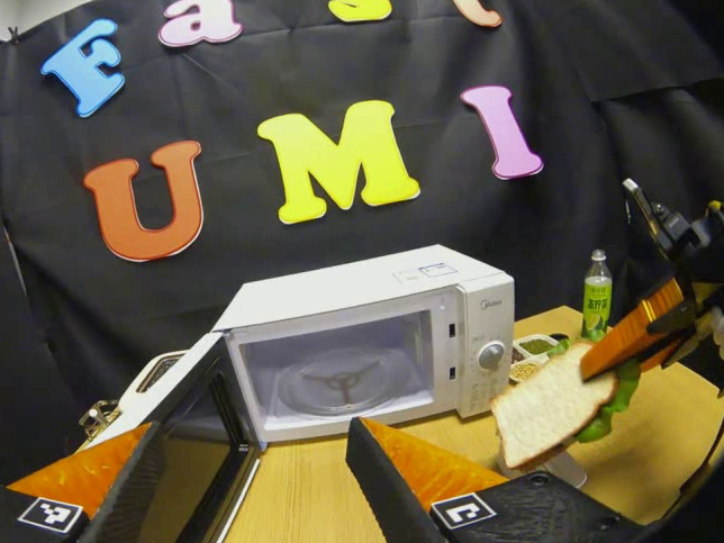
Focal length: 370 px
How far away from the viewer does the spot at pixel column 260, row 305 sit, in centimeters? ~52.3 cm
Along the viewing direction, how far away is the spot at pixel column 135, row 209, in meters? ~0.729 m
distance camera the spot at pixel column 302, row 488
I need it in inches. ~16.3 in
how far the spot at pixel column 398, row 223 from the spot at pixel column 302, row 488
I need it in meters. ~0.706 m
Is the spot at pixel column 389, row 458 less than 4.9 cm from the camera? no
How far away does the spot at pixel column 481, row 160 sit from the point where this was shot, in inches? ~35.9 in
